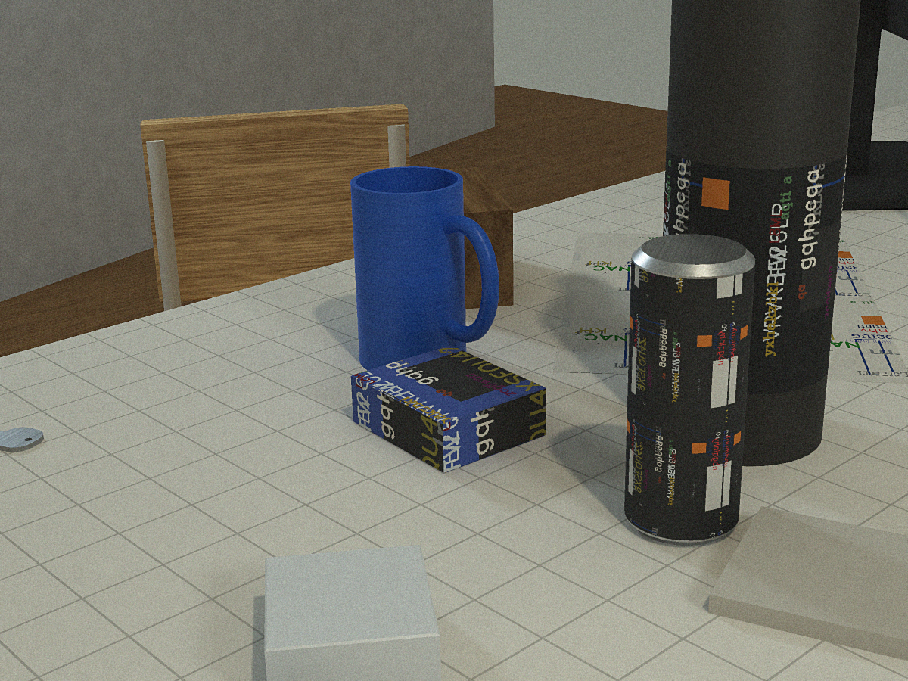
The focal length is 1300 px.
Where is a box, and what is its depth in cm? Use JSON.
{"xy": [350, 617], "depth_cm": 49.5}
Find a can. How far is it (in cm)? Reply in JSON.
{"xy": [687, 387], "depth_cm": 56.1}
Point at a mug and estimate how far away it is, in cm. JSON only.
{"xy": [415, 264], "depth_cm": 75.8}
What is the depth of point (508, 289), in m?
0.897
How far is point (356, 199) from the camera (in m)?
0.761
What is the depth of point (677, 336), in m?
0.554
